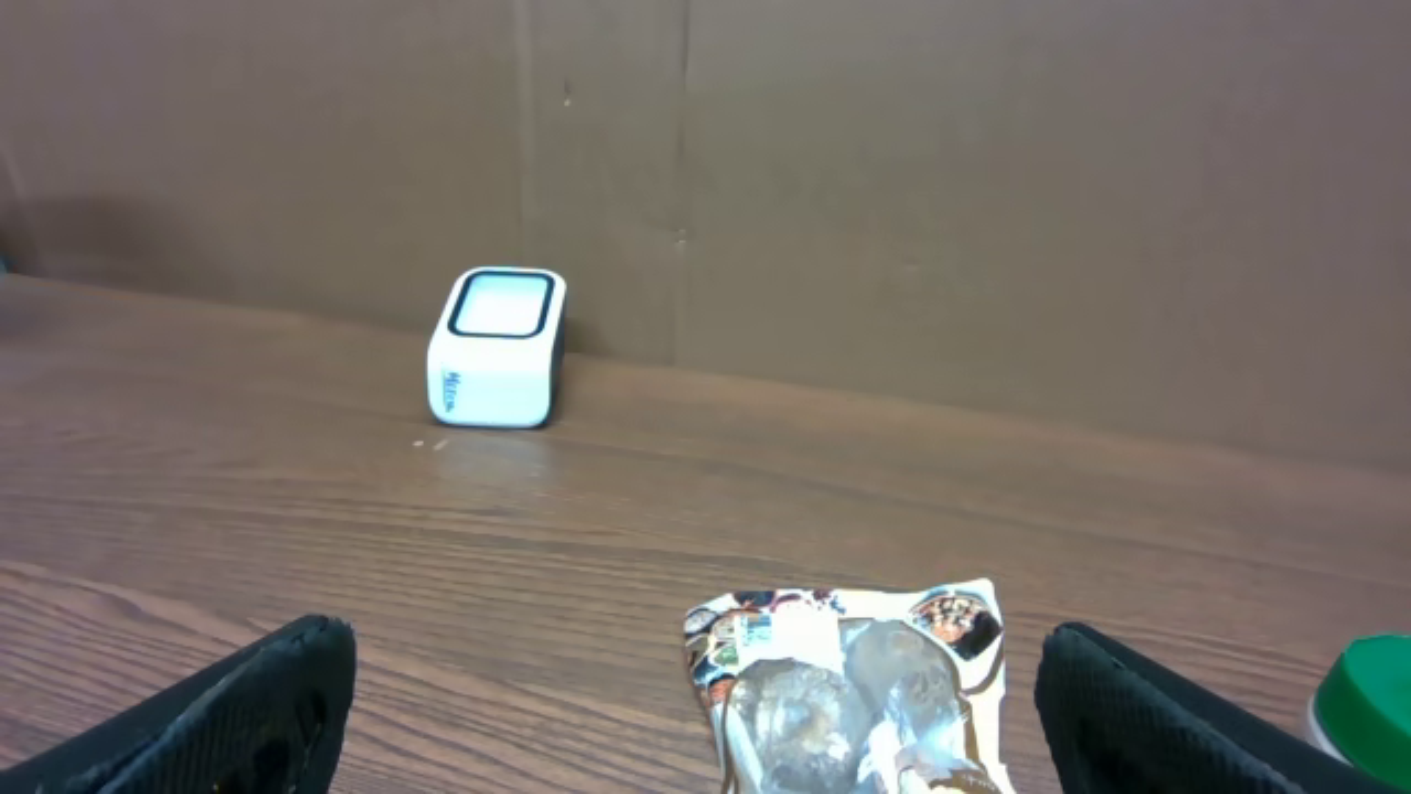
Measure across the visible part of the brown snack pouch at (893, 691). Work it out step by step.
Actual span ≈ 12.6 cm
Endpoints: (702, 700), (1002, 686)
Span in the image = √((1002 − 702)² + (700 − 686)²) = 300 px
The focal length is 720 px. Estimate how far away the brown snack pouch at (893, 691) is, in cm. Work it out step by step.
Depth = focal length × actual span ÷ span in the image = 720 × 12.6 ÷ 300 = 30.2 cm
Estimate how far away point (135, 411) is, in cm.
52.7
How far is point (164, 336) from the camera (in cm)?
65.9
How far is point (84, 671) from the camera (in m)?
0.311
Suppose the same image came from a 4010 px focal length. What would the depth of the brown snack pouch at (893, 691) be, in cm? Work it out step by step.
Depth = focal length × actual span ÷ span in the image = 4010 × 12.6 ÷ 300 = 168.4 cm
